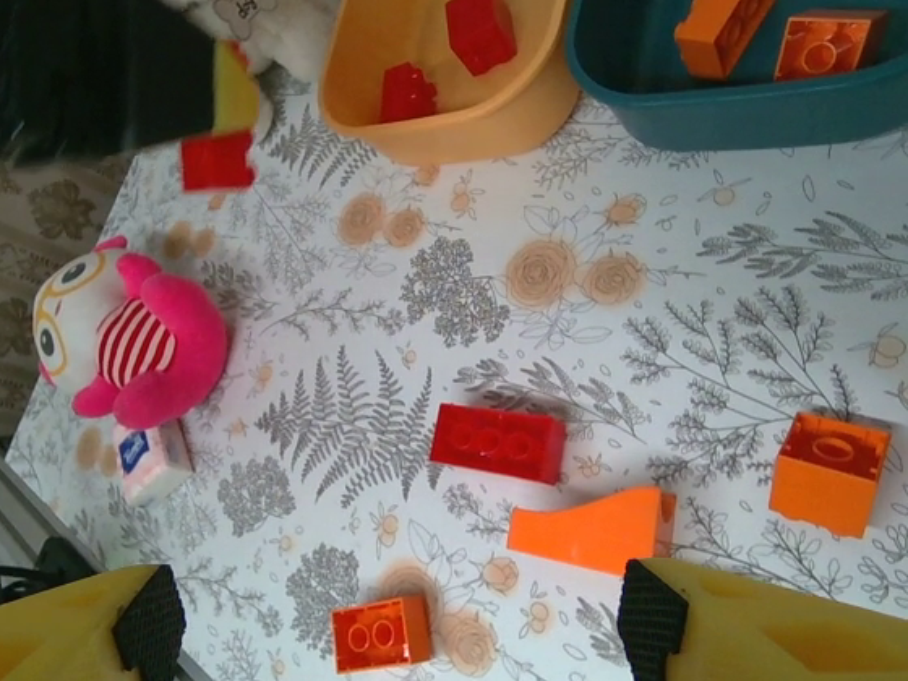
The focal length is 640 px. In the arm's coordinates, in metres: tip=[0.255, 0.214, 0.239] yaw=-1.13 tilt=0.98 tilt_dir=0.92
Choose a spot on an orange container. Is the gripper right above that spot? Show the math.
Orange container: at (498, 114)
Going straight down, the gripper lands at: (701, 596)
Gap right in the picture ≈ -0.043 m
Gap up in the picture ≈ 0.237 m
Picture right, in the arm's axes = (cos(yaw), sin(yaw)) = (cos(-1.13), sin(-1.13)) = (0.427, -0.904)
Picture up, in the arm's axes = (-sin(yaw), cos(yaw)) = (0.904, 0.427)
Move = gap right * picture right + gap up * picture up = -0.043 * (0.427, -0.904) + 0.237 * (0.904, 0.427) = (0.196, 0.140) m
Target = tip + move = (0.255, 0.214) + (0.196, 0.140) = (0.451, 0.354) m
Length of the move = sqrt(0.196^2 + 0.140^2) = 0.241 m
Lined up (within 0.02 m)? 0.241 >= 0.02, so no
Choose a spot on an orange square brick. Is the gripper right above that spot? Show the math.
Orange square brick: at (730, 8)
Going straight down, the gripper lands at: (701, 596)
Gap right in the picture ≈ 0.069 m
Gap up in the picture ≈ 0.254 m
Picture right, in the arm's axes = (cos(yaw), sin(yaw)) = (cos(-1.13), sin(-1.13)) = (0.427, -0.904)
Picture up, in the arm's axes = (-sin(yaw), cos(yaw)) = (0.904, 0.427)
Move = gap right * picture right + gap up * picture up = 0.069 * (0.427, -0.904) + 0.254 * (0.904, 0.427) = (0.259, 0.046) m
Target = tip + move = (0.255, 0.214) + (0.259, 0.046) = (0.514, 0.260) m
Length of the move = sqrt(0.259^2 + 0.046^2) = 0.263 m
Lined up (within 0.02 m)? 0.263 >= 0.02, so no
